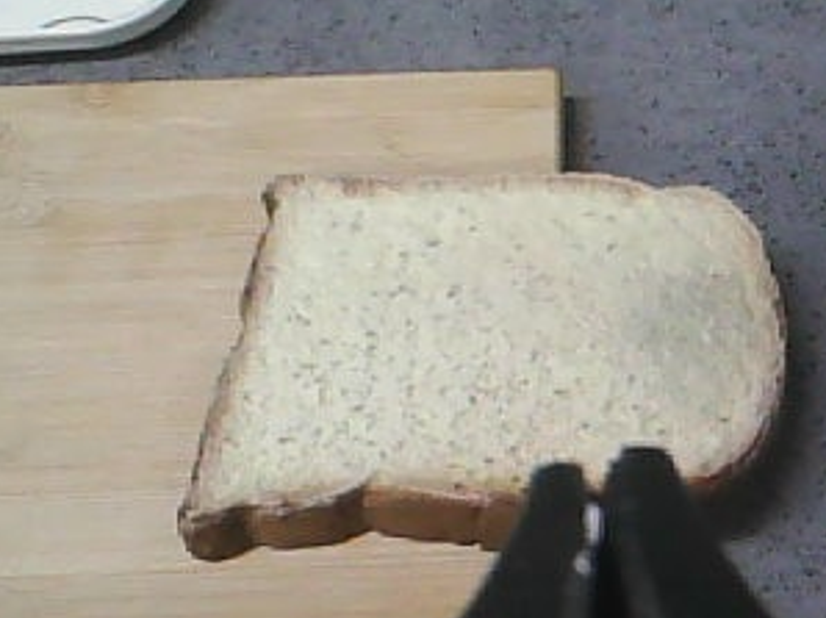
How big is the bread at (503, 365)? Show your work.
True size ≈ 13.5 cm
Endpoints: (226, 368), (784, 362)
Apparent size = √((784 − 226)² + (368 − 362)²) = 558 px
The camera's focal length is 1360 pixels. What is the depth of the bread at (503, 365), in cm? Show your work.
Depth = focal length × true size ÷ apparent size = 1360 × 13.5 ÷ 558 = 32.9 cm
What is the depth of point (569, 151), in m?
0.429
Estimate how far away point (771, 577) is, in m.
0.322
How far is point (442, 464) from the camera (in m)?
0.311
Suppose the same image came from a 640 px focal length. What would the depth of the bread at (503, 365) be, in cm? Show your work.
Depth = focal length × true size ÷ apparent size = 640 × 13.5 ÷ 558 = 15.5 cm
